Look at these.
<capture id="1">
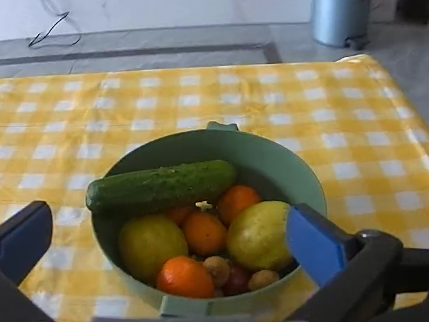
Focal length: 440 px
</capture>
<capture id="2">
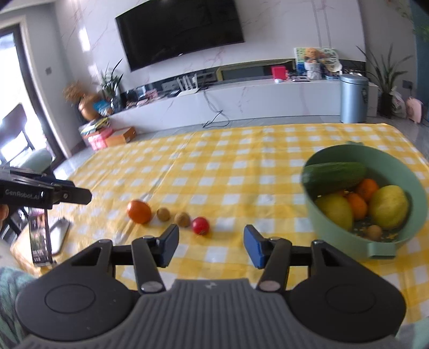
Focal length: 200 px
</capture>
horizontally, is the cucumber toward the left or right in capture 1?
left

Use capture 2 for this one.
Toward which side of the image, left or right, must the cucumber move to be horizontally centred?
left

